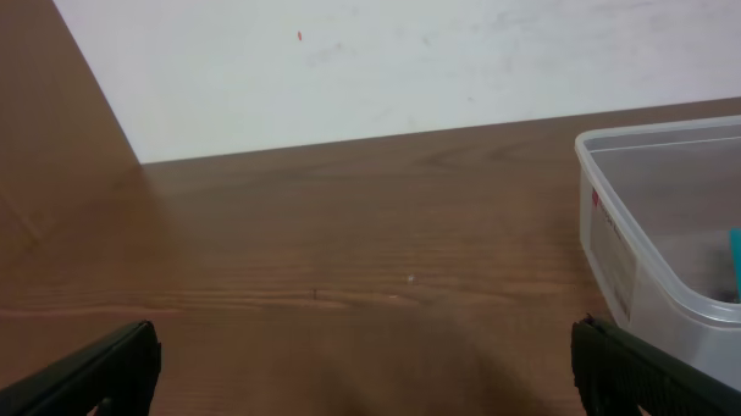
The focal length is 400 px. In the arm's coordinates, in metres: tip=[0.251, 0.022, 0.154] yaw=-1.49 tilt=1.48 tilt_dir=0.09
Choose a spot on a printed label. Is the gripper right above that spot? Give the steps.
Printed label: pixel (612, 249)
Going straight down, the gripper lands: below the image
Offset right in the image ≈ 0.128 m
Offset up in the image ≈ 0.124 m
Image right, in the arm's axes = (cos(yaw), sin(yaw)) = (cos(-1.49), sin(-1.49)) = (0.081, -0.997)
Image up, in the arm's axes = (-sin(yaw), cos(yaw)) = (0.997, 0.081)
Move = offset right · image right + offset up · image up = 0.128 · (0.081, -0.997) + 0.124 · (0.997, 0.081) = (0.134, -0.118) m
New position = tip + move = (0.251, 0.022) + (0.134, -0.118) = (0.385, -0.096) m
Distance to move = √(0.134² + (-0.118)²) = 0.179 m
Lined up (within 0.02 m)? 0.179 ≥ 0.02, so no
